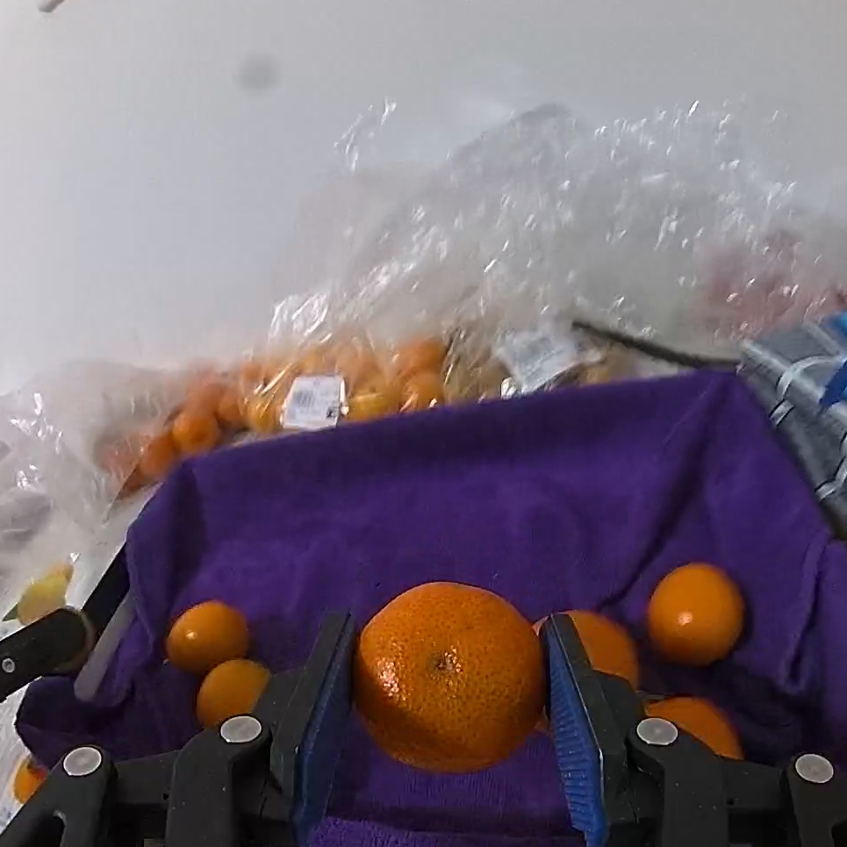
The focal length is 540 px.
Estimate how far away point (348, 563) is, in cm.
25.0
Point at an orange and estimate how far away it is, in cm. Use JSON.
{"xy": [446, 679], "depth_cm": 9.6}
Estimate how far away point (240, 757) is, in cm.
7.1
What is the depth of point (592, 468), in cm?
24.5
